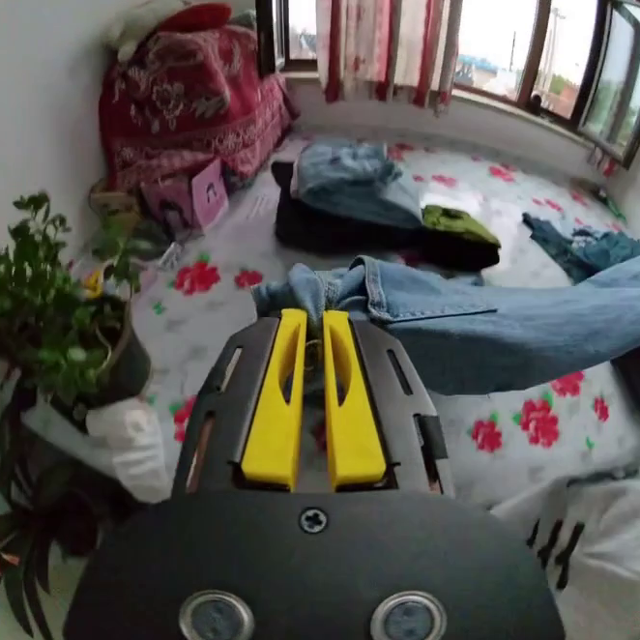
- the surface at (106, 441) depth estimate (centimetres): 45.1
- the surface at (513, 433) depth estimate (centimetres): 50.9
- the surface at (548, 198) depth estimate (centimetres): 122.1
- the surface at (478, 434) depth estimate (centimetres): 51.8
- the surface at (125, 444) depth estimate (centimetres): 45.3
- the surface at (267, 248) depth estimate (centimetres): 82.6
